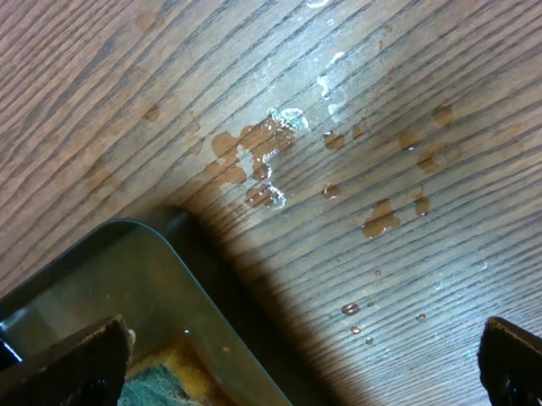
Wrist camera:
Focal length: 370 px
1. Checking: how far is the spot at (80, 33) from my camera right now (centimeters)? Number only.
19.4
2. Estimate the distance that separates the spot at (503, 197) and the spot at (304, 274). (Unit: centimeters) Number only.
11.1
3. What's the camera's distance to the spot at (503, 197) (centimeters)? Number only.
17.1
